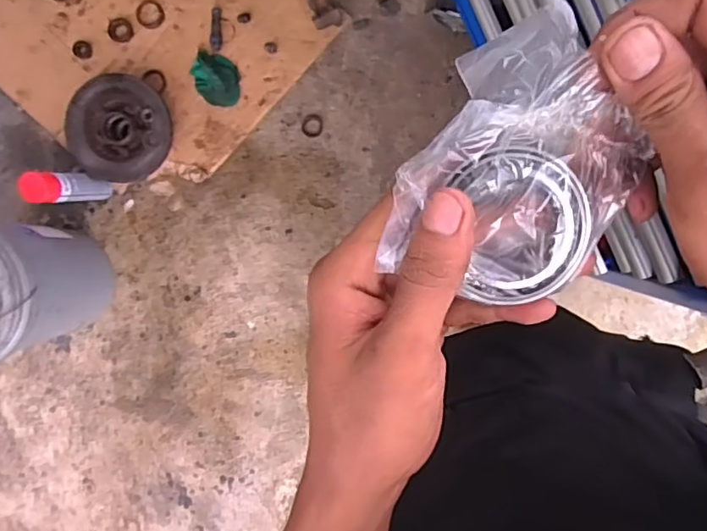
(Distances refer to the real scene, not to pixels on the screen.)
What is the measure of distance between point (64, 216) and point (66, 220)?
0.036 feet

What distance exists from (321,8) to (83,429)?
1.22m

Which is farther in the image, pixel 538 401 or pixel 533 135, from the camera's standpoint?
pixel 538 401

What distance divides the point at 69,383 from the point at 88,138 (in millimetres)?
621

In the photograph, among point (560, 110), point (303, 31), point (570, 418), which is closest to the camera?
point (560, 110)

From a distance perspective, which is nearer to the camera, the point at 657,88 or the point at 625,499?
the point at 657,88

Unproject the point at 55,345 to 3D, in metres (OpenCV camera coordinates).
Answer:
(-0.749, 0.210, 1.551)

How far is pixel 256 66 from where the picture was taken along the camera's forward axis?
4.690 ft

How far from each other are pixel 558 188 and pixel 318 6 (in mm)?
1308

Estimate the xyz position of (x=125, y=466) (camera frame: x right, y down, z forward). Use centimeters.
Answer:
(-58.0, 52.6, 154.9)

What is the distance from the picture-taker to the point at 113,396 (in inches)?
61.08

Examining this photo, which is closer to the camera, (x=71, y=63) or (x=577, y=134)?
(x=577, y=134)

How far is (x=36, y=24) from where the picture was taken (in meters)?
1.48

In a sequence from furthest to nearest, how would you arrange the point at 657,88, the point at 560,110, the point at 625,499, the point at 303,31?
1. the point at 303,31
2. the point at 625,499
3. the point at 560,110
4. the point at 657,88

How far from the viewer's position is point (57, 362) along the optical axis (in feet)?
5.08

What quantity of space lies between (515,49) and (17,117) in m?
1.58

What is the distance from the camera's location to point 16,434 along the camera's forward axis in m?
1.58

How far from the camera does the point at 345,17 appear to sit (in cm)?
137.8

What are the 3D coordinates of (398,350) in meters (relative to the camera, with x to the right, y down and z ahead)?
(0.017, 0.031, 0.205)

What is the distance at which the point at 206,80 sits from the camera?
4.676 ft

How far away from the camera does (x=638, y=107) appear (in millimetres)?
193

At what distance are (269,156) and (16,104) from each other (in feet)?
2.03

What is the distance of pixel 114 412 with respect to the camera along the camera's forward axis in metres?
1.54
